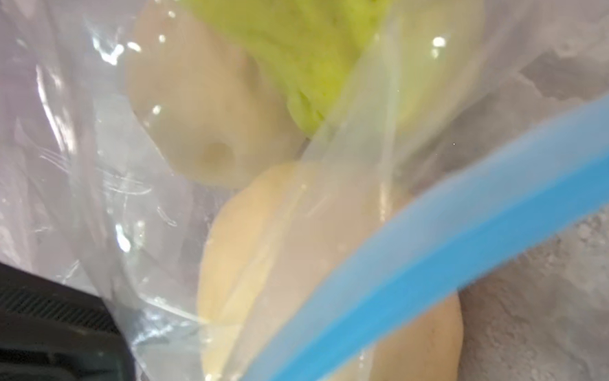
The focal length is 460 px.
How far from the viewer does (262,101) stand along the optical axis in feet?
0.479

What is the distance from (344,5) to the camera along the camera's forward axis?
4.38 inches

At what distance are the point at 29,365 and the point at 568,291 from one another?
13.7 cm

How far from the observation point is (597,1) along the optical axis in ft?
0.357

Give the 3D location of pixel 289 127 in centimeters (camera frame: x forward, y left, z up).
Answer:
(14.4, 0.3, 1.7)

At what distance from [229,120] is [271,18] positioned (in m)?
0.045

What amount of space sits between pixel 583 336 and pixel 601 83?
0.060m

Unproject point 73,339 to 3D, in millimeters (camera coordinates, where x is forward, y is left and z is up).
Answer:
(128, 56, -36)

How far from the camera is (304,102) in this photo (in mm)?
128

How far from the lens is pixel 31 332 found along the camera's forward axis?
124mm

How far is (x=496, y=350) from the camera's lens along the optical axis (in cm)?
12.6

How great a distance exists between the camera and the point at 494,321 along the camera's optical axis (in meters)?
0.127

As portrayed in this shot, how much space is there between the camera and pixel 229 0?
113mm

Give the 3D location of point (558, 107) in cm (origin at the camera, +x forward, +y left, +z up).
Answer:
(11.5, -6.8, 2.1)

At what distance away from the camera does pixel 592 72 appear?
0.356 ft
